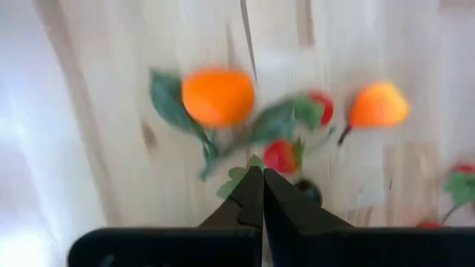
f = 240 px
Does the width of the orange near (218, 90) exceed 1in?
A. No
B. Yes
B. Yes
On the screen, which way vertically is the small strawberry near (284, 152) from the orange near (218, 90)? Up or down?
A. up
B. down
B. down
